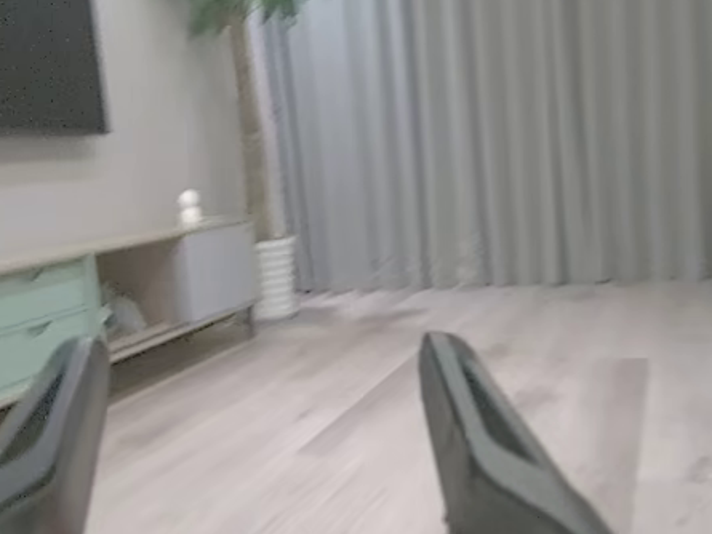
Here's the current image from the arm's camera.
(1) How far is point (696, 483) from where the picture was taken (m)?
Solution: 1.51 m.
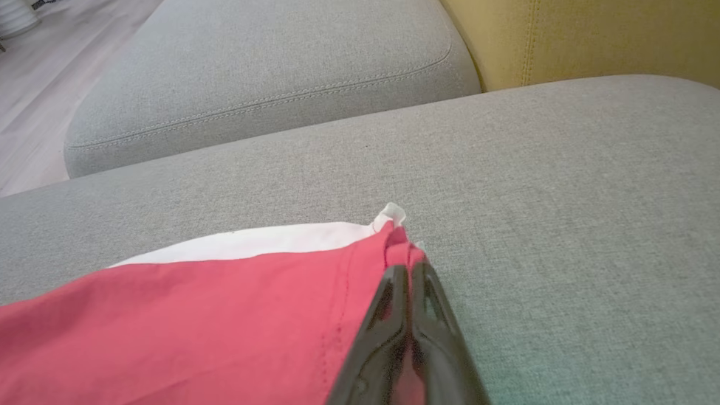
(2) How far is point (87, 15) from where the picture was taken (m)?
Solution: 2.59 m.
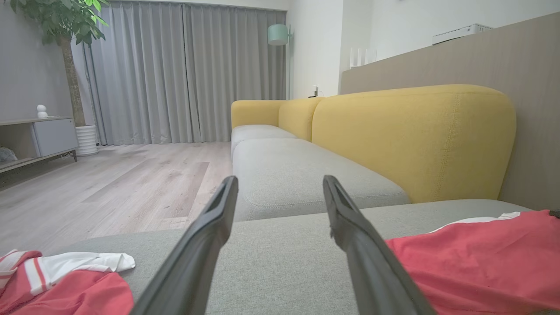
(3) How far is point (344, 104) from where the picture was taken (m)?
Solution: 1.23 m.
